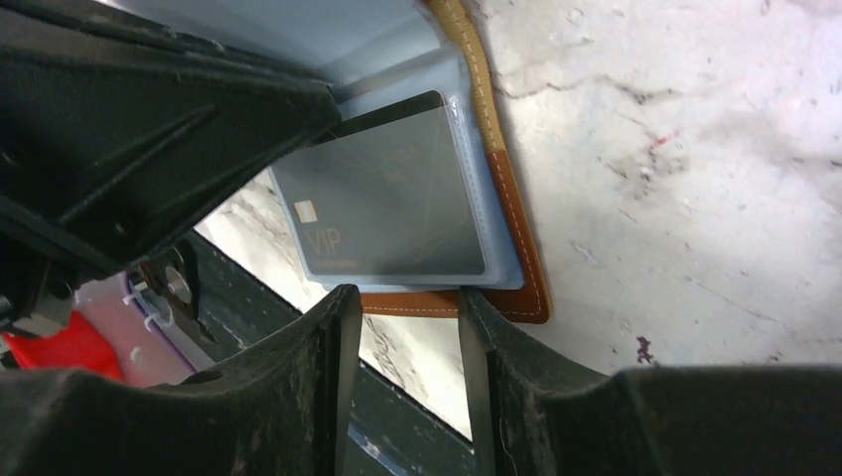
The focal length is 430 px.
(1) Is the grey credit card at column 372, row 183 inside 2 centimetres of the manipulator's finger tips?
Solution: No
